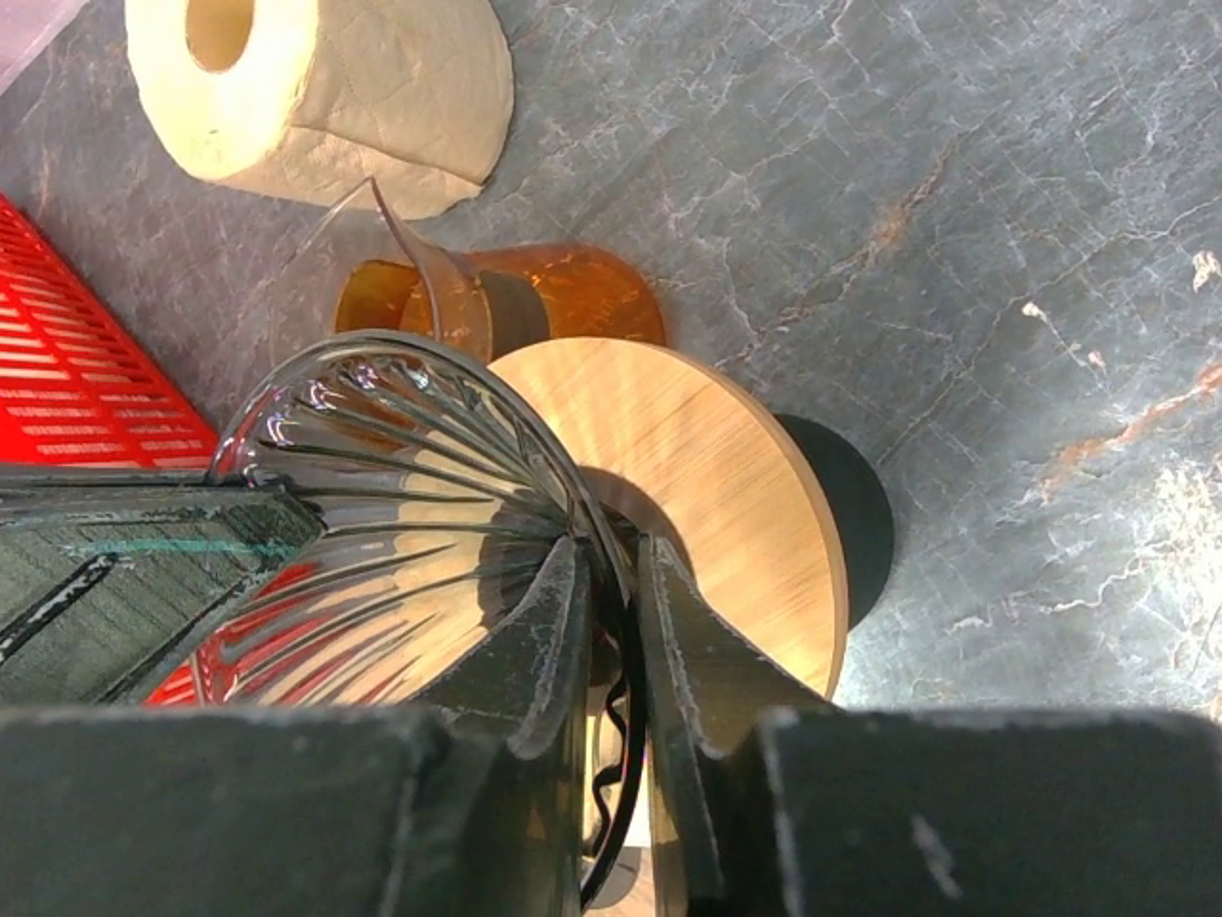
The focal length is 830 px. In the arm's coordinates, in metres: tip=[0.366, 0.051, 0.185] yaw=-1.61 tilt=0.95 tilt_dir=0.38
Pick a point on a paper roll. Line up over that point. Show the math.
Paper roll: pixel (306, 94)
Spot straight below the gripper: (693, 534)
Error right in the image ≈ -0.159 m
Error up in the image ≈ 0.136 m
Image right, in the arm's axes = (cos(yaw), sin(yaw)) = (cos(-1.61), sin(-1.61)) = (-0.039, -0.999)
Image up, in the arm's axes = (-sin(yaw), cos(yaw)) = (0.999, -0.039)
Move = error right × image right + error up × image up = -0.159 × (-0.039, -0.999) + 0.136 × (0.999, -0.039) = (0.142, 0.154) m
New position = tip + move = (0.366, 0.051) + (0.142, 0.154) = (0.508, 0.205) m
Distance to move = √(0.142² + 0.154²) = 0.209 m
Lined up before moving (within 0.02 m)? 0.209 ≥ 0.02, so no
